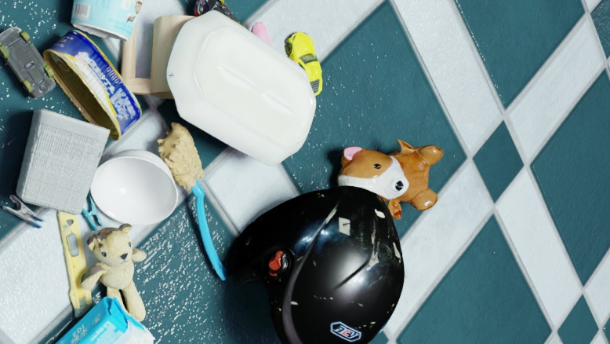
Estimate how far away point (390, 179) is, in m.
1.146
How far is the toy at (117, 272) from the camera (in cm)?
98.2
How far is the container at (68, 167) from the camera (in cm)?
90.5
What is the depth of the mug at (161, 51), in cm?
99.6
